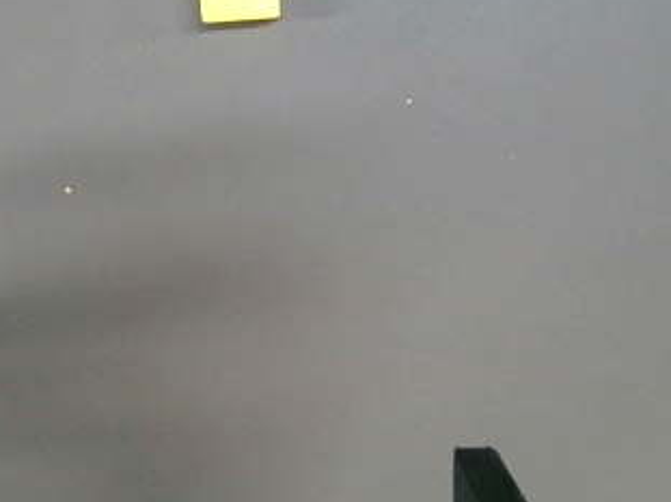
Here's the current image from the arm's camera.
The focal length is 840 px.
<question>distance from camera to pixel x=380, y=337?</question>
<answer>About 0.617m</answer>
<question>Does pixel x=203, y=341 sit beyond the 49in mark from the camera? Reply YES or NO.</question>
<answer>NO</answer>
